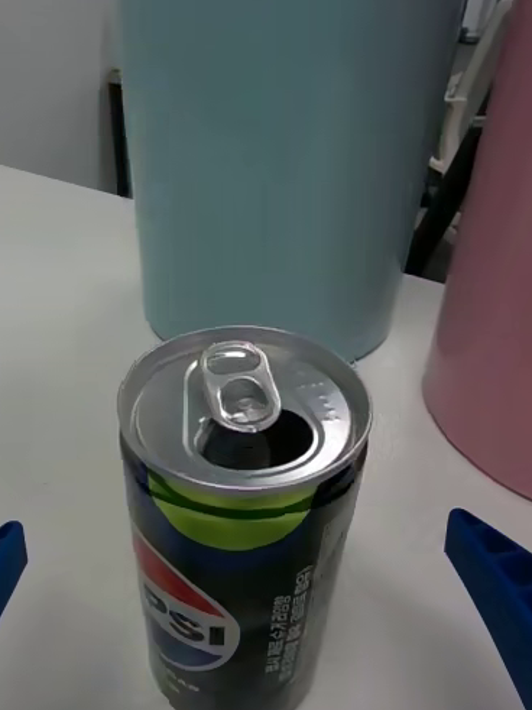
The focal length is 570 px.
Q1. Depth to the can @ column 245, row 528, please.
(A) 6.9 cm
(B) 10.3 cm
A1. B

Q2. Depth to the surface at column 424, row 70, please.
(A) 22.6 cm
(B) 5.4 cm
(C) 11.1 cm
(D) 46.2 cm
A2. A

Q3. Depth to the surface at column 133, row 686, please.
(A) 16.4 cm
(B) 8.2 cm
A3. A

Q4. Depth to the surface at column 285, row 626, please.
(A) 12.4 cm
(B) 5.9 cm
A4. A

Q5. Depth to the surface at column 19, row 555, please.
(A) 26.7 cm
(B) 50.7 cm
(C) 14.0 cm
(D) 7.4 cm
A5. C

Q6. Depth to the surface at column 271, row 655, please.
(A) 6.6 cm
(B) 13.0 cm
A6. B

